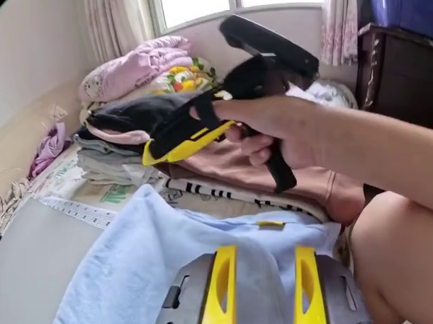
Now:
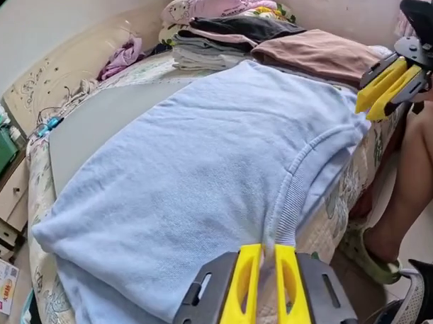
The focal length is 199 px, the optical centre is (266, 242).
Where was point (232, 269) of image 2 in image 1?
moved
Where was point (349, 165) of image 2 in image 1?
out of view
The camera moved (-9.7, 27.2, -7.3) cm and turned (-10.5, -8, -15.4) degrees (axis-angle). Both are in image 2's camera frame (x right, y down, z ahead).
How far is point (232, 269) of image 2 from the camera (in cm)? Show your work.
Same point in image 1: it moved, so can't triangulate
Depth by eye ≈ 10.0 cm
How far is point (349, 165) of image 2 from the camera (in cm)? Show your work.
Same point in image 1: out of view, so can't triangulate
Depth by eye ≈ 32.4 cm
